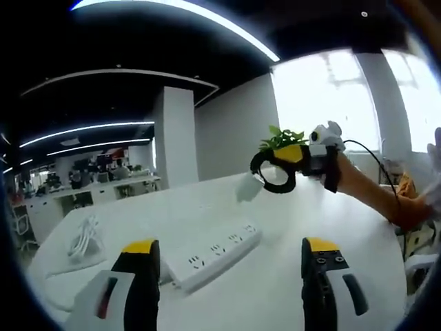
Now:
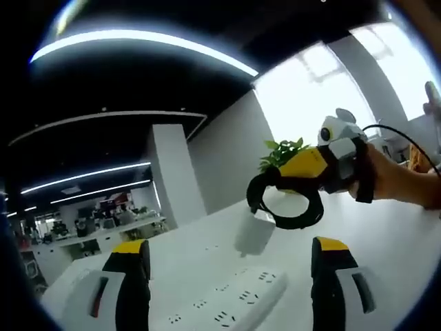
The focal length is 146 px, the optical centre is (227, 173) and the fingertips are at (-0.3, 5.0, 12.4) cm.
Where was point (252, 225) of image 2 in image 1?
[250, 181]
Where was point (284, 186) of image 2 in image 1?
[275, 163]
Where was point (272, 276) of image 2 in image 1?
[253, 229]
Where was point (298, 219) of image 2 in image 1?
[279, 187]
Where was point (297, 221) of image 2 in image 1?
[278, 188]
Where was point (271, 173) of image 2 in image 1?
[270, 153]
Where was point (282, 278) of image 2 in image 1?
[259, 233]
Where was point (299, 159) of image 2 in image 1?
[288, 149]
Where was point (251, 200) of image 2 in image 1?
[252, 167]
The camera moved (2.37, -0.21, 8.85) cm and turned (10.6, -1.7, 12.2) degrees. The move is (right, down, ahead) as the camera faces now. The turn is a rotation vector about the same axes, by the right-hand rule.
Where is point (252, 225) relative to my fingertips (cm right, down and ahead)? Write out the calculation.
Match in image 1: (250, 181)
Lens distortion: too large to triangulate
Depth ≈ 12.9 cm
Right of the camera ≈ 2.3 cm
Down from the camera ≈ 4.8 cm
From the fingertips = (right, down, depth) - fingertips = (2.3, 4.8, 12.9) - (-0.3, 5.0, 12.4) = (2.6, -0.2, 0.5) cm
Would the fingertips close on that exact spot? maybe
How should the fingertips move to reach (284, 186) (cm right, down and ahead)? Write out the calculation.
Match in image 1: (275, 163)
Lens distortion: small
With the camera's turn undone = (275, 163) rotated by (-10.6, 1.7, -12.2) degrees = (279, 179)
Shift in y = 179 - 186 = -7 px, too small to triangulate
Depth ≈ 13.4 cm
Right of the camera ≈ 5.6 cm
Down from the camera ≈ 1.3 cm
From the fingertips = (right, down, depth) - fingertips = (5.6, 1.3, 13.4) - (-0.3, 5.0, 12.4) = (5.9, -3.7, 1.0) cm
Would the fingertips close on that exact spot? no
